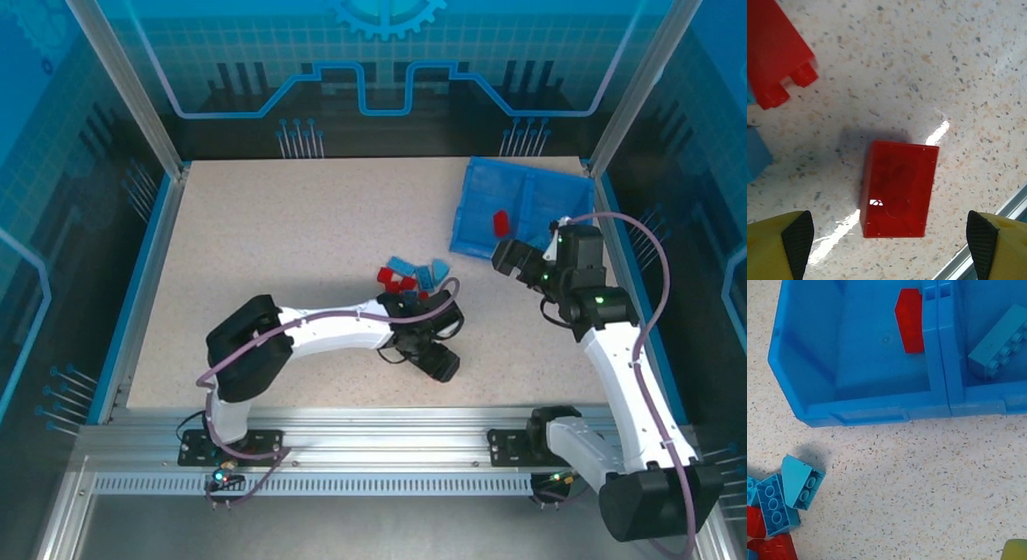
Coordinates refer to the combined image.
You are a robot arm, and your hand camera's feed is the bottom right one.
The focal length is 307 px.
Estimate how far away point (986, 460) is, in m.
0.282
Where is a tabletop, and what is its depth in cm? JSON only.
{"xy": [921, 509], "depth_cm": 29.4}
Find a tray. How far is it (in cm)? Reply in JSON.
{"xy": [858, 410], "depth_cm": 29.3}
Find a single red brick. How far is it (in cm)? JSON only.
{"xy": [909, 320], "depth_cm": 32.7}
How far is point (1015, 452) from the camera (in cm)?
27.4
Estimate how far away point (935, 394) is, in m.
0.253
